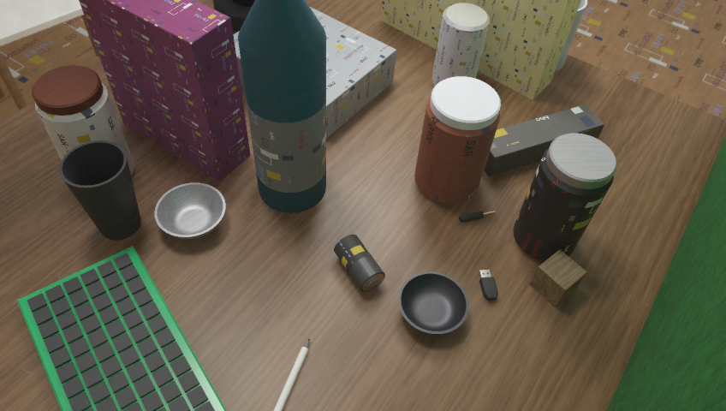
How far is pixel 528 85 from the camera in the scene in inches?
35.29

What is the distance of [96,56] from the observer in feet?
7.503

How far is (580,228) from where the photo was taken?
26.25 inches

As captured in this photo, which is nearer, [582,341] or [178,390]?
[178,390]

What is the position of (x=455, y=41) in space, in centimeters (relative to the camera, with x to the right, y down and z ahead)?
(12.9, -22.9, 83.0)

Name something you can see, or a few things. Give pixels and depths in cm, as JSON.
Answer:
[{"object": "box", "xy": [538, 138], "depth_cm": 80.1}, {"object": "jar", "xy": [456, 139], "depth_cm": 67.6}, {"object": "cube", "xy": [557, 277], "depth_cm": 66.2}, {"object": "battery", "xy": [359, 263], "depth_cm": 67.0}]

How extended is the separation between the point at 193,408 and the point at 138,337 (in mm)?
100

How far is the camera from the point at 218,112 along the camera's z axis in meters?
0.701

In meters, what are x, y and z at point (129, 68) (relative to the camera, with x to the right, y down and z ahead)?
(-0.282, -0.166, 0.717)

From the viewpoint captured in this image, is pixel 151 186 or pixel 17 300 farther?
pixel 151 186

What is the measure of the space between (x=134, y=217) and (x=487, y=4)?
56.6cm

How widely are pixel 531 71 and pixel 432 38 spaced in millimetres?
177

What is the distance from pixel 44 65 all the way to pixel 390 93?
6.117ft

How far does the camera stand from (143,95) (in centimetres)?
74.2

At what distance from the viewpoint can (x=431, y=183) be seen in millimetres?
748

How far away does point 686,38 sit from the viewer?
8.384 ft

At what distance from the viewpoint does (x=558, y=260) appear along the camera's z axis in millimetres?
676

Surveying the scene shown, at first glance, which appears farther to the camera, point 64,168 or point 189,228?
point 189,228
